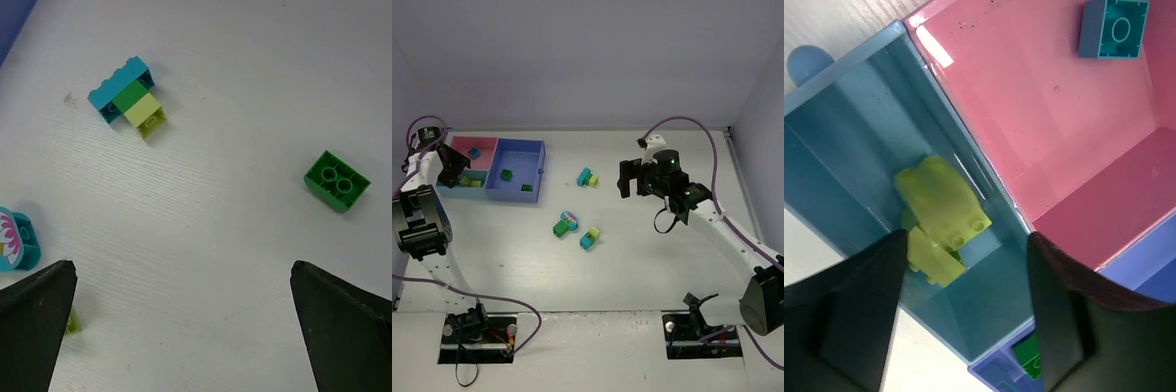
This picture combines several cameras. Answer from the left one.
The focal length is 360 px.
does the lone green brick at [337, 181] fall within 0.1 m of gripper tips No
